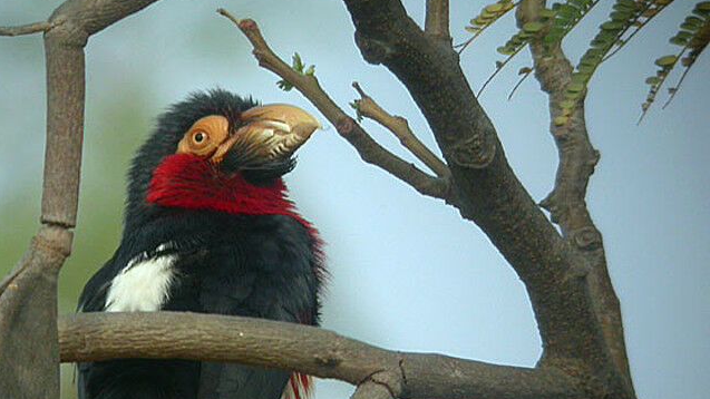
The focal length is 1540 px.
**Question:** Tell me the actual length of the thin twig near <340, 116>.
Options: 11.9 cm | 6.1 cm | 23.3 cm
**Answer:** 11.9 cm

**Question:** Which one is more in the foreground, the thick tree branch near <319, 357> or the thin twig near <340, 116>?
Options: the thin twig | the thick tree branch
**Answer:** the thick tree branch

